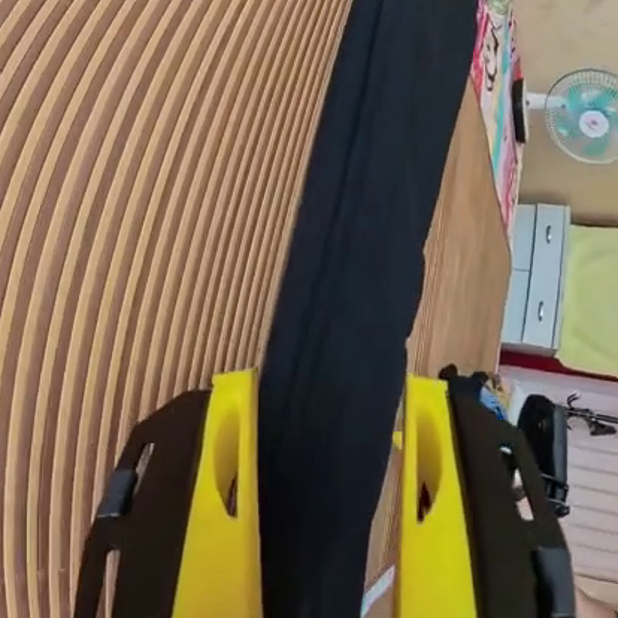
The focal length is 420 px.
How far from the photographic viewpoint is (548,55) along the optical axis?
1540mm

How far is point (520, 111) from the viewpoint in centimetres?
150.8

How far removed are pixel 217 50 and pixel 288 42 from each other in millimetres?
77

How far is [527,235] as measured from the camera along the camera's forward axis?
274.7cm

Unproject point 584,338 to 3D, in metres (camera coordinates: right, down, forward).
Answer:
(1.935, 0.137, 2.566)

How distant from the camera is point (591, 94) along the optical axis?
4.341ft

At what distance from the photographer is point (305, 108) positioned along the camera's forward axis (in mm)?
299

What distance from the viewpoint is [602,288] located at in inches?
99.05

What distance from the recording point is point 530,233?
2739mm

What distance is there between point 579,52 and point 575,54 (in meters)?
0.03

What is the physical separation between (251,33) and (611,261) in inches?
122.49

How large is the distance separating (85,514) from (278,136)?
25.4 centimetres

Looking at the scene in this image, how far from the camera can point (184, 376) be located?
0.740 ft

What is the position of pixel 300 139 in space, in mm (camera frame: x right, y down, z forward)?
(-7, -124, 298)

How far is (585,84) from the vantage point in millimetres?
1319

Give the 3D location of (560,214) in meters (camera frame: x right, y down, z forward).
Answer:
(1.754, -0.737, 2.644)

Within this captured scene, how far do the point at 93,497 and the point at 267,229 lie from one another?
191 millimetres
